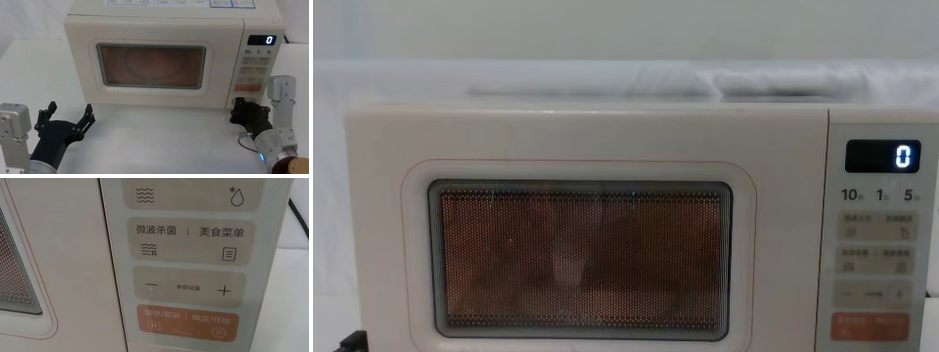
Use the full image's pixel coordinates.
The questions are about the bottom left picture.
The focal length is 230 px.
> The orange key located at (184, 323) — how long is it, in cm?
6.0 cm
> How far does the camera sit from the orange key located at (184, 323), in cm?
13.9 cm
